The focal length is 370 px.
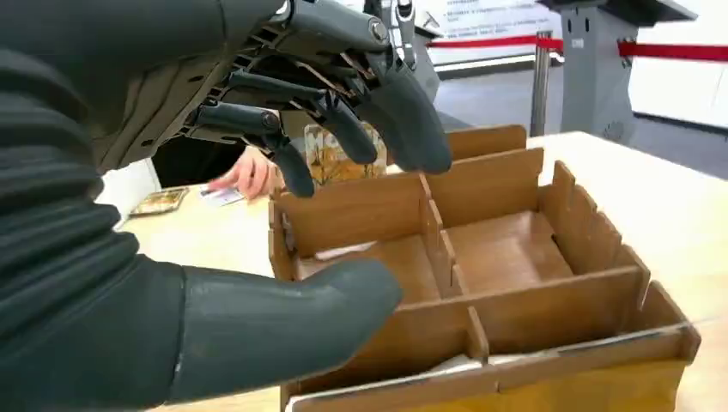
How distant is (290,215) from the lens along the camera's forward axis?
0.255m

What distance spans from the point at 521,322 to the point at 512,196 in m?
0.115

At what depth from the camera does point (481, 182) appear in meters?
0.280

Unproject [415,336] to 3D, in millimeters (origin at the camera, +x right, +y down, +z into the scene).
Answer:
(28, 69, 201)

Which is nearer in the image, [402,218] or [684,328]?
[684,328]

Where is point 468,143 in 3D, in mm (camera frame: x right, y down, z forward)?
(82, -50, 290)

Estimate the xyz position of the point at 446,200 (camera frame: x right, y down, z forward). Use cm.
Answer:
(6.2, -0.6, 27.8)

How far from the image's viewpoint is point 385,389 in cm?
17.0

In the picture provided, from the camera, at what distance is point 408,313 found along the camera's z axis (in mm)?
195

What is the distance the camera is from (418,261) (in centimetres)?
26.5

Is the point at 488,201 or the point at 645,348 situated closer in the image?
the point at 645,348

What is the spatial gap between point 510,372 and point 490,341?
0.109 feet

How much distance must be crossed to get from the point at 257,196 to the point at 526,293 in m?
0.482

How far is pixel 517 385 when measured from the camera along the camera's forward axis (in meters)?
0.185

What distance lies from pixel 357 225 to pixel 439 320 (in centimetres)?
9.4

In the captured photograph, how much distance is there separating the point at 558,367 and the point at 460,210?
0.131 metres

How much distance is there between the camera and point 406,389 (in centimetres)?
17.3

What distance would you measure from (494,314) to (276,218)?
14.5 cm

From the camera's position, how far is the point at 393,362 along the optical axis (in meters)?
0.205

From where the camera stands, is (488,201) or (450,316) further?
(488,201)

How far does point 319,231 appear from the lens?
0.264 meters
